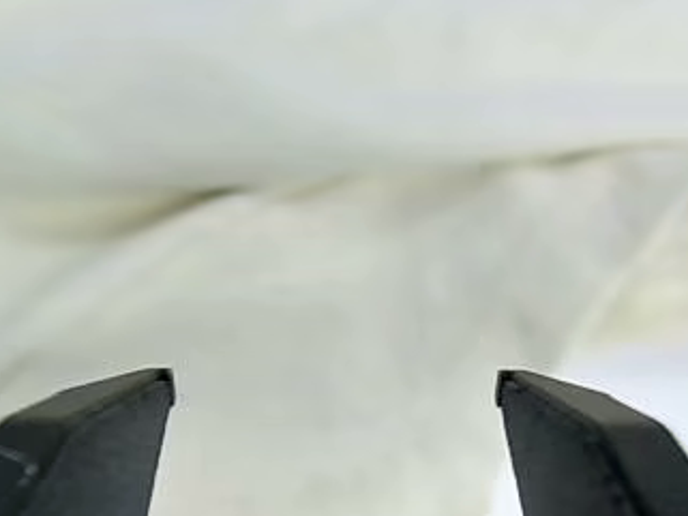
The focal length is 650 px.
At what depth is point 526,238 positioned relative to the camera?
6.44 inches

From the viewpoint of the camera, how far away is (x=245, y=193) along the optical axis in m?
0.168

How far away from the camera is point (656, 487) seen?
6.0 centimetres

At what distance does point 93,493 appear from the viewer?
2.82 inches

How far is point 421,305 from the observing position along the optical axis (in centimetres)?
16.2

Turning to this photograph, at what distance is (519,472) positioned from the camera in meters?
0.092

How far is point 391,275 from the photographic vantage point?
16.3 centimetres

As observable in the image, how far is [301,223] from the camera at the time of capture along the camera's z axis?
16.5cm

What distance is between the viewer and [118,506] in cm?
7.9

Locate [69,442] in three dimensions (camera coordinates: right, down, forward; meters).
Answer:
(-0.029, 0.019, 0.067)
